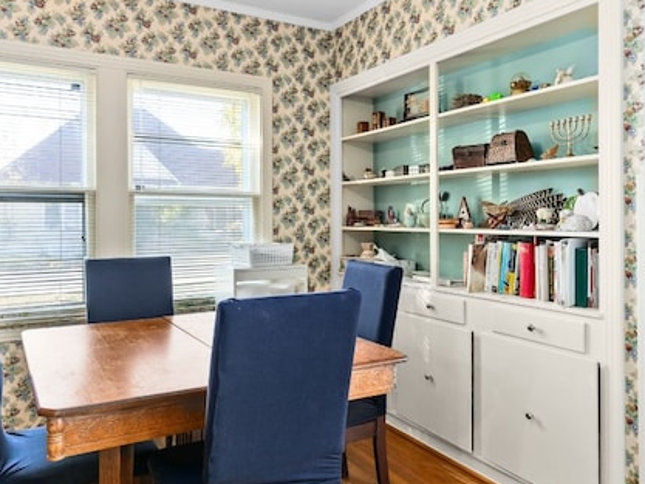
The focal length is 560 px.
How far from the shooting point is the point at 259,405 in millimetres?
1561

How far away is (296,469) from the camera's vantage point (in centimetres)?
167

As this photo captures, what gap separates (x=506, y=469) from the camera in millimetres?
2644

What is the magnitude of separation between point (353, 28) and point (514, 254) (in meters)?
2.10

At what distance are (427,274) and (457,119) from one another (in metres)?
0.97

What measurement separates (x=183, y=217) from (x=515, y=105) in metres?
2.14

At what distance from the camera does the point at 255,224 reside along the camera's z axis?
12.8 feet

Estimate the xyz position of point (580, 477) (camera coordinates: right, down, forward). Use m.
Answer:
(1.05, 0.96, 2.29)

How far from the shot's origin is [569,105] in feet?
8.77

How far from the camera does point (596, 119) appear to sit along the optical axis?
2540 mm

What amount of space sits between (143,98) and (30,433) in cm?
212

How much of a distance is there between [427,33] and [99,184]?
6.98 feet

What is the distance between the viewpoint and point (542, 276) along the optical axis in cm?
248

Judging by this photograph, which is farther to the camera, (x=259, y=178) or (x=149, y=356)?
(x=259, y=178)

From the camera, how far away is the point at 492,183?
3.11 meters

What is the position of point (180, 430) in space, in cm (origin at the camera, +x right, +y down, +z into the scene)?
(-44, 58, 176)

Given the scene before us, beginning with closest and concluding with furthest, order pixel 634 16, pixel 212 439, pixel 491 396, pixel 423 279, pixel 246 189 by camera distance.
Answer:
1. pixel 212 439
2. pixel 634 16
3. pixel 491 396
4. pixel 423 279
5. pixel 246 189

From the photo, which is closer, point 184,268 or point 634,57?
point 634,57

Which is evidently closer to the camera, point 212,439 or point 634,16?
point 212,439

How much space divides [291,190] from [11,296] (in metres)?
1.84

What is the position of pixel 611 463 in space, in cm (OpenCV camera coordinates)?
(113, 86, 219)

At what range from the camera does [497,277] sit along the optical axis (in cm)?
273

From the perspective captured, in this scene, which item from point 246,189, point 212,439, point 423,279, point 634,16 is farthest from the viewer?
point 246,189
